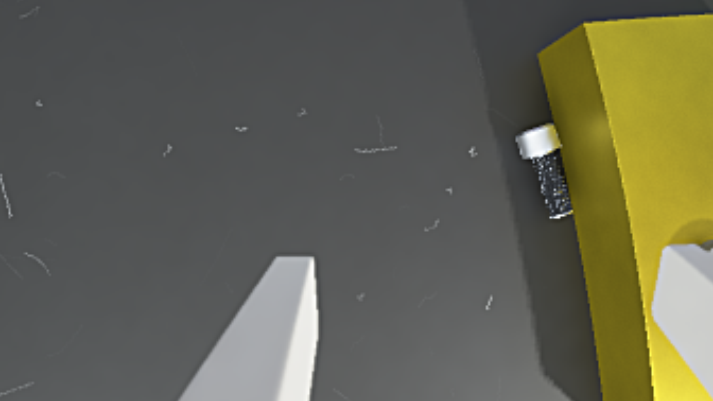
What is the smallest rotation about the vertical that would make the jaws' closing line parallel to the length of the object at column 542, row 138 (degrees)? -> 72°
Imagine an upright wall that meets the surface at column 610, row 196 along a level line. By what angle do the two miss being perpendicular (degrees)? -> 90°
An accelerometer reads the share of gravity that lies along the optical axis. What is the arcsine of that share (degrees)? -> 82°
